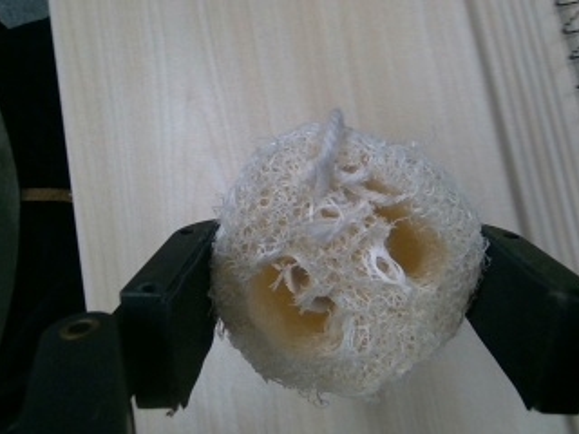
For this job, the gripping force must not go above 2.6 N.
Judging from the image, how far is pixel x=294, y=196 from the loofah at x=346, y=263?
0.7 inches

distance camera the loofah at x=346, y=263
3.1 inches

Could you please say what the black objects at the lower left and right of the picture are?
The gripper's fingers.

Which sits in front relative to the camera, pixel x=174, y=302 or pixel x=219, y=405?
pixel x=174, y=302

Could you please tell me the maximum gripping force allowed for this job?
2.6 N

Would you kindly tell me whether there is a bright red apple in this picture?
No, there is no bright red apple in this picture.

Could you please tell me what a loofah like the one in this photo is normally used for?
It is normally used for scrubbing the skin while bathing.

